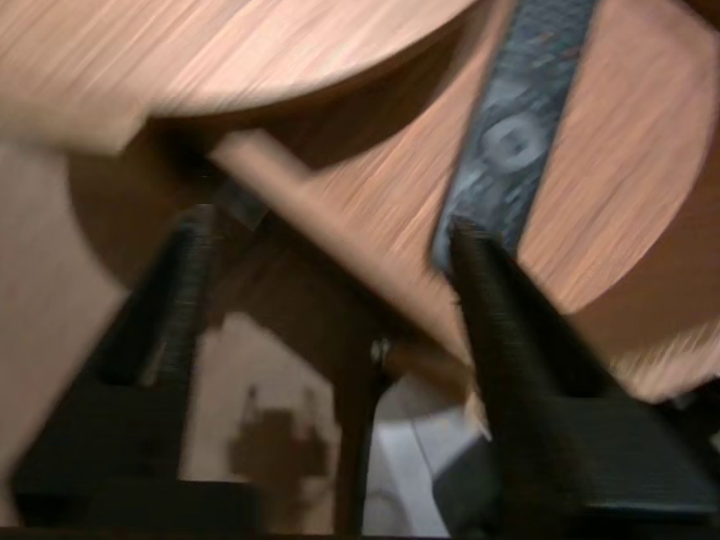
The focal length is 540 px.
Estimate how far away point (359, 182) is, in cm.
32.7
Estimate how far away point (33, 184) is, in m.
0.859
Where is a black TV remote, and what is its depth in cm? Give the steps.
Pixel: (512, 127)
Edge pixels: (478, 104), (557, 130)
Span in pixels = √((557 - 478)² + (130 - 104)²) = 83 px
Physical span ≈ 4.8 cm
Distance from the camera = focal length · physical span / span in pixels = 540 · 4.8 / 83 = 31.2 cm
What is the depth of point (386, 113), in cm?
33.2
